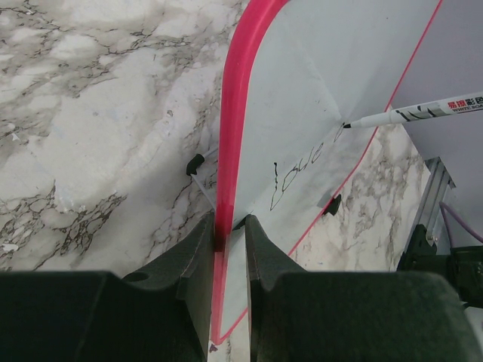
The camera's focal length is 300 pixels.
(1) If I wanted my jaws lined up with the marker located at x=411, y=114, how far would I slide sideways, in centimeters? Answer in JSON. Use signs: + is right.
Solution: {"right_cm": 11.3}
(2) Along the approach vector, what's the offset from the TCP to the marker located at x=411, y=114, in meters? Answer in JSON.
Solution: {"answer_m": 0.073}
